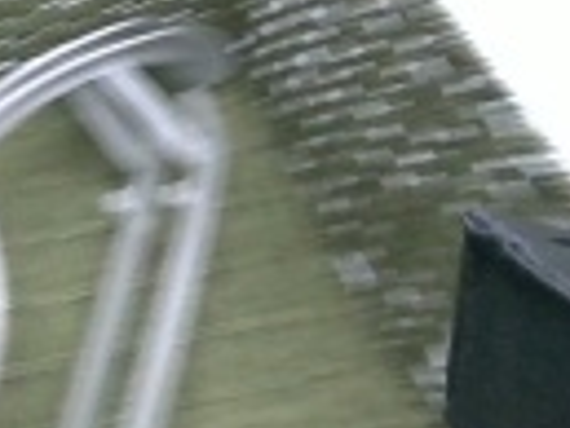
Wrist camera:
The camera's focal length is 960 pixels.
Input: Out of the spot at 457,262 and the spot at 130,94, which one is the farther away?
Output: The spot at 130,94.
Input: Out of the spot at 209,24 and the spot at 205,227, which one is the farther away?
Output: The spot at 209,24.
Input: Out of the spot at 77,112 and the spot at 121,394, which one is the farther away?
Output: The spot at 77,112.
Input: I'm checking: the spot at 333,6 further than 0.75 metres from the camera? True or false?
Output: False.
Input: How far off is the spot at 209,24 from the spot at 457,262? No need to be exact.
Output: 0.16 metres.
